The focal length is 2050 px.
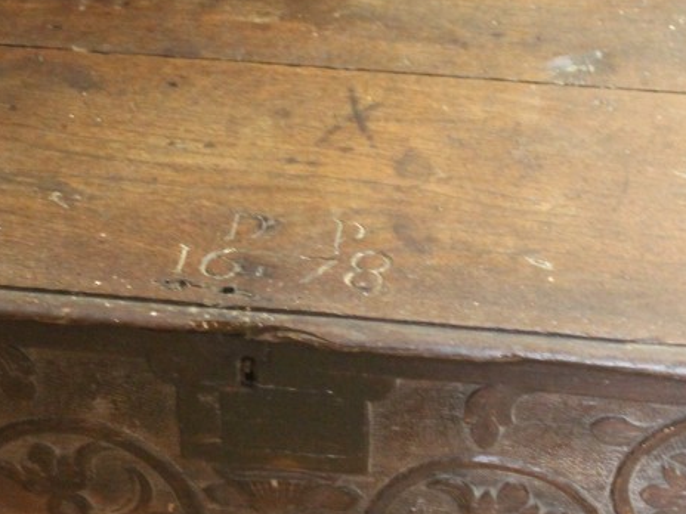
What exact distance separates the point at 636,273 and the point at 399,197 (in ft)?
0.58

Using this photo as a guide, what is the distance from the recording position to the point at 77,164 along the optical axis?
4.80 feet

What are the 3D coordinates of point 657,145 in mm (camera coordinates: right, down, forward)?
(222, -79, 1460)

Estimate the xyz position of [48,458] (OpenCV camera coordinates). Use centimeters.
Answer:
(-21, 14, 146)

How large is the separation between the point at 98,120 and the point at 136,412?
0.22 metres

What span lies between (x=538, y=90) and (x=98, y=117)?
1.06 feet

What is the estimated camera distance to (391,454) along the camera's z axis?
55.5 inches

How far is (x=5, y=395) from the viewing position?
4.69 ft

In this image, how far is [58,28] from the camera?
158cm

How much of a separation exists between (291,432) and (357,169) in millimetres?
194

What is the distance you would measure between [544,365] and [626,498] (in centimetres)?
13

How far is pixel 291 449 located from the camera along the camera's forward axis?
55.6 inches

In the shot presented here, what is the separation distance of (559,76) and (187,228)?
12.3 inches

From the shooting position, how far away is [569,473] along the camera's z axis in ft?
4.58

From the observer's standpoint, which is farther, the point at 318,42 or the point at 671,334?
the point at 318,42

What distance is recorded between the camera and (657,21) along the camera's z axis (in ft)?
5.15

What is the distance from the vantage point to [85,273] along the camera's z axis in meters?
1.38

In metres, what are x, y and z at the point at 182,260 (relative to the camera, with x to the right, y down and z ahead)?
(-0.11, 0.00, 1.38)

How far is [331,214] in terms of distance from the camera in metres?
1.42
